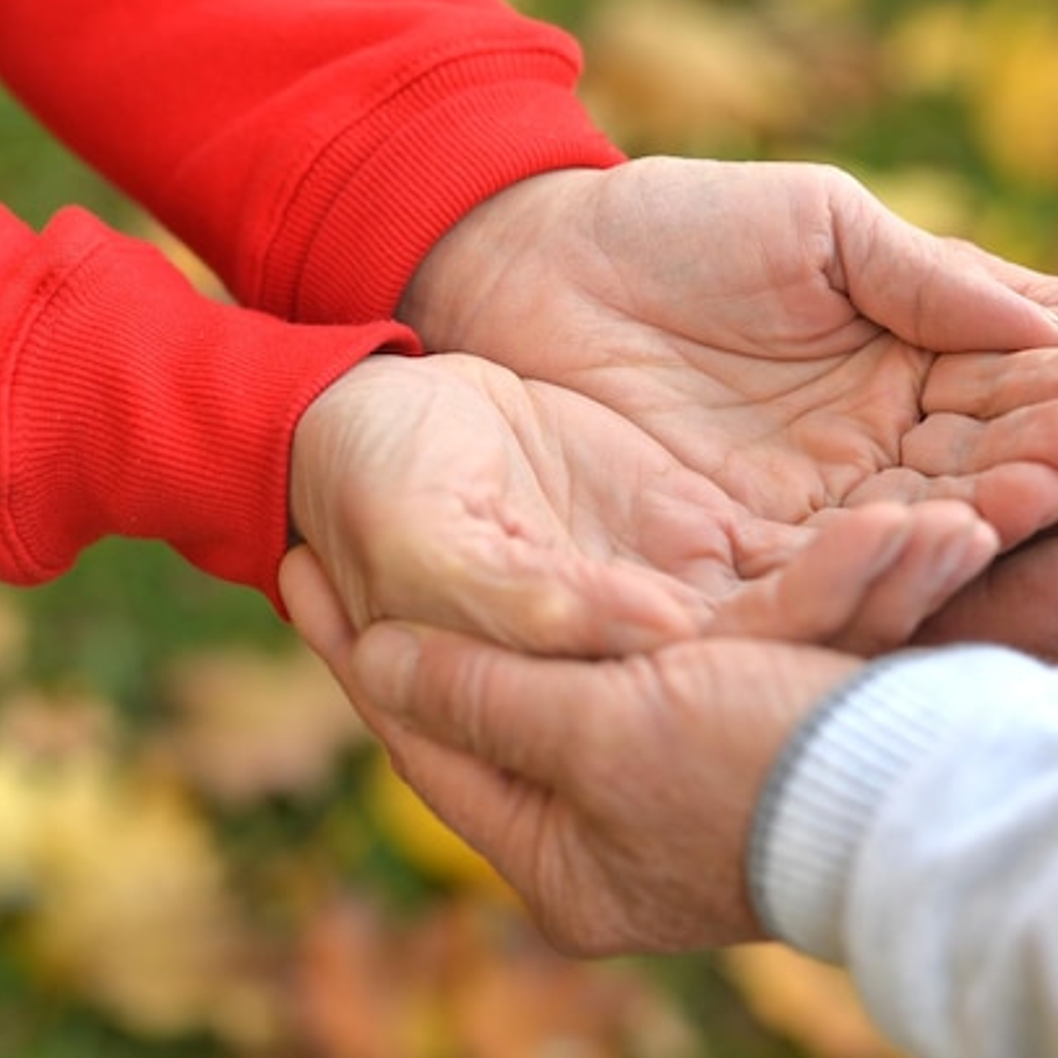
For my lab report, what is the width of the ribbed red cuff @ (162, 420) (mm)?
About 92 mm across.
